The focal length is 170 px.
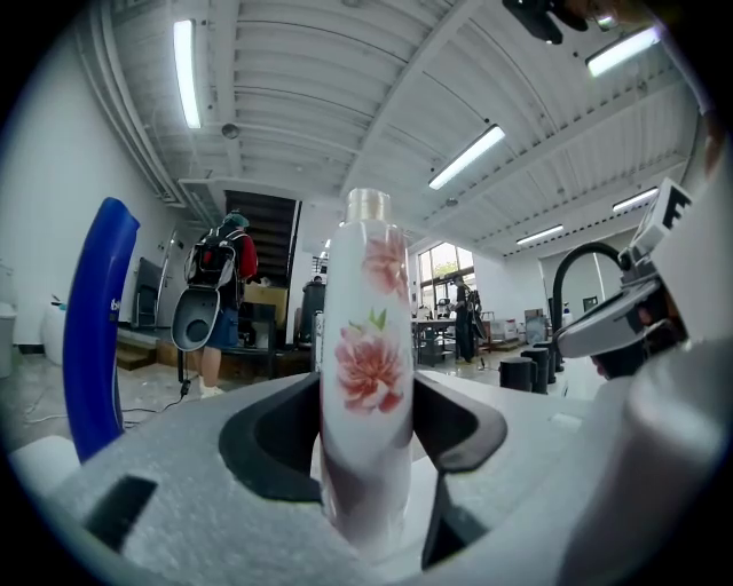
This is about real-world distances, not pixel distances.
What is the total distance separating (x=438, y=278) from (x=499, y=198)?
2.923 meters

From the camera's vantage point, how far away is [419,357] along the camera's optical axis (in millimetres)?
2995

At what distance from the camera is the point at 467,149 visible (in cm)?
151.5

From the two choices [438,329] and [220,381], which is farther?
[438,329]

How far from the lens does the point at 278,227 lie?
3.081m

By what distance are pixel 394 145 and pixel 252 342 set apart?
3369mm

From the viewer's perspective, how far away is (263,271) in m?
3.575

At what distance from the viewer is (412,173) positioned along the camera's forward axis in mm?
2343

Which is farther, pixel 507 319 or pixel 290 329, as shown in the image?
pixel 507 319

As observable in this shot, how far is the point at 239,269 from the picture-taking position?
1.213m

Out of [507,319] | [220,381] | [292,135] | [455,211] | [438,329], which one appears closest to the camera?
[220,381]

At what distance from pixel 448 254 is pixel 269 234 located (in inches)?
194.19

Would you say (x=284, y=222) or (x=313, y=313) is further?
(x=284, y=222)

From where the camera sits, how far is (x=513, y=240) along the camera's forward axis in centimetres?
385.1

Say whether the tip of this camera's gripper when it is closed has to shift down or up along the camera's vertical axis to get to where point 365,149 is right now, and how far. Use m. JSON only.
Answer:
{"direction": "up", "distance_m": 1.786}

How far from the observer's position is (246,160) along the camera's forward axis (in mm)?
1924

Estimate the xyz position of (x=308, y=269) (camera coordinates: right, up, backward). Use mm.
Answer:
(-1297, 436, -3685)

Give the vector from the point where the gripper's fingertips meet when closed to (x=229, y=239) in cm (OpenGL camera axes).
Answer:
(-111.9, 45.3, -104.0)

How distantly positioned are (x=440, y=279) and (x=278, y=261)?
4.482 m

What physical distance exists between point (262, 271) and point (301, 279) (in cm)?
102.0

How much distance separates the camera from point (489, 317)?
4.961 m

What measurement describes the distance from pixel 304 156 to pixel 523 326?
22.270 feet

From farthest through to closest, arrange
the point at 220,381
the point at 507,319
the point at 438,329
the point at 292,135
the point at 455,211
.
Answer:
1. the point at 507,319
2. the point at 438,329
3. the point at 455,211
4. the point at 292,135
5. the point at 220,381

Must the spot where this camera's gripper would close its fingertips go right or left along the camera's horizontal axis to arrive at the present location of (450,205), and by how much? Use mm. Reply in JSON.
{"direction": "right", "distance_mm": 1331}

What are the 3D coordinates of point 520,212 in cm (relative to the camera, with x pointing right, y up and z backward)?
(330.0, 166.5, -282.5)

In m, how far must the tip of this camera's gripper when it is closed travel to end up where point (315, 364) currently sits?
1.854

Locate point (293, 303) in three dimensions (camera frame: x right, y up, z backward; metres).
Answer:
(-1.098, -0.219, -2.453)
